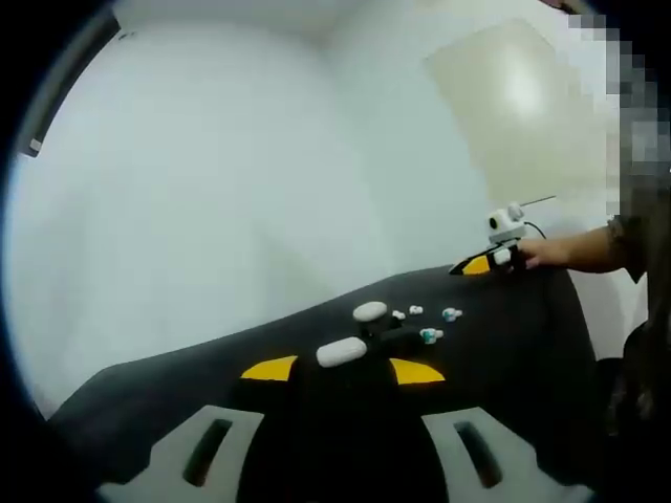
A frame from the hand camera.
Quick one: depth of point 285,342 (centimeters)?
Looks like 37.0 cm.
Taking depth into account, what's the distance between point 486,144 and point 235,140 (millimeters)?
Around 888 mm.
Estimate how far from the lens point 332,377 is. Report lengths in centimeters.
It's 19.6 cm away.
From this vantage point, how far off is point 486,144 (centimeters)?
I'd estimate 59.8 cm.
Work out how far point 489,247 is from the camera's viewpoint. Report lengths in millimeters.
389 mm or so.
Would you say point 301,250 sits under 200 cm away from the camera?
yes
